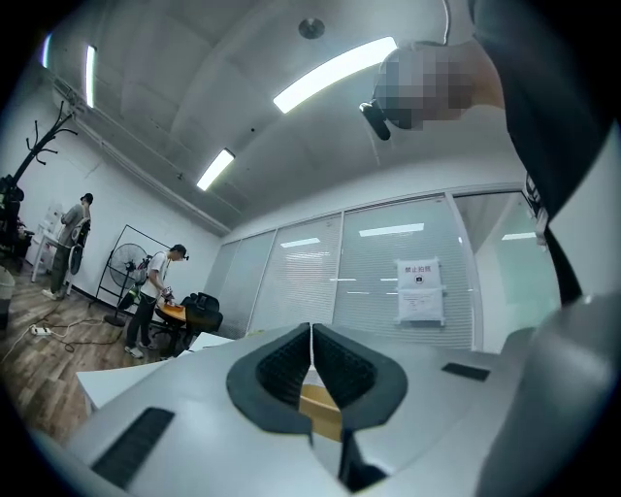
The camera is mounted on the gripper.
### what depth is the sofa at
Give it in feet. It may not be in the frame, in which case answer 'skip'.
skip

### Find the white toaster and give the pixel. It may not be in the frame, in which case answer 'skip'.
skip

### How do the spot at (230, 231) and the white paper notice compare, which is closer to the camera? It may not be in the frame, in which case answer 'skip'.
The white paper notice

